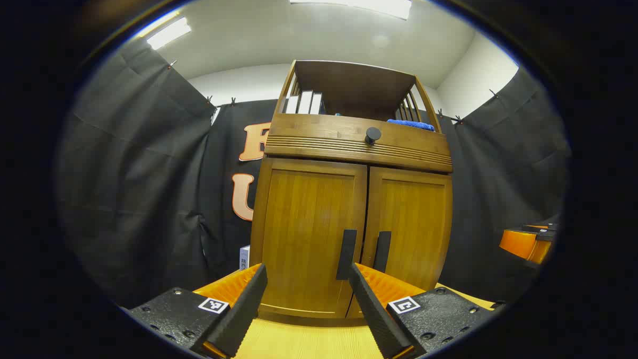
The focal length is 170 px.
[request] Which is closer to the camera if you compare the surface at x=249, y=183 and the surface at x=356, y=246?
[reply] The surface at x=356, y=246
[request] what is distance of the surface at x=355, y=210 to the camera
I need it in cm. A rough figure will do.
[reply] About 40 centimetres
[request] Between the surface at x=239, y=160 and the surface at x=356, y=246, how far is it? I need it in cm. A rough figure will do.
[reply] About 94 centimetres
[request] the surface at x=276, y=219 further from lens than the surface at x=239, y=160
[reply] Nope
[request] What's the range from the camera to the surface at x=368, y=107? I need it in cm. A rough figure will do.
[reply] About 91 centimetres
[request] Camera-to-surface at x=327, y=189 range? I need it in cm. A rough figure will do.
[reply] About 41 centimetres
